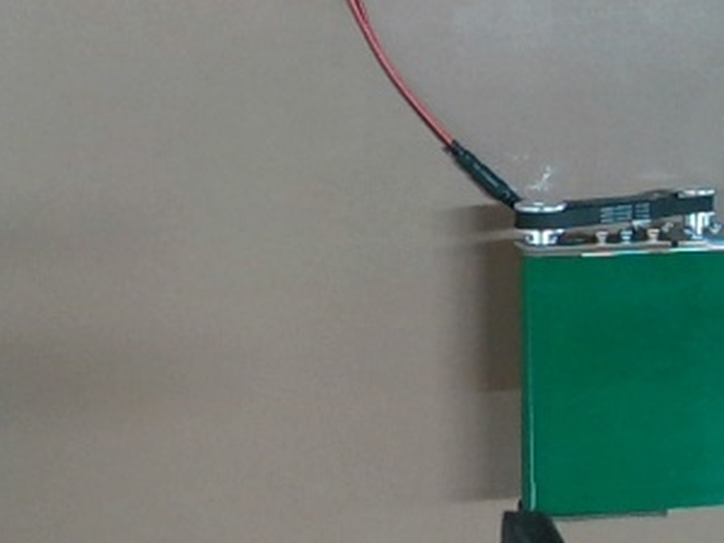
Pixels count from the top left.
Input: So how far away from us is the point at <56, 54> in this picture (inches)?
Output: Estimated at 20.8 inches.
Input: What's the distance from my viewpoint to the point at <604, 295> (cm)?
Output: 52.3 centimetres, roughly.
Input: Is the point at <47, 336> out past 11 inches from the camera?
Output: Yes
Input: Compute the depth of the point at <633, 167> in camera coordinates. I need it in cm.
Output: It's 58.0 centimetres away.
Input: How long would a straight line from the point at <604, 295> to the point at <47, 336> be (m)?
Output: Somewhere around 0.327 metres.
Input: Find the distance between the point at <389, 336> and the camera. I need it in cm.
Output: Estimated at 58.7 centimetres.
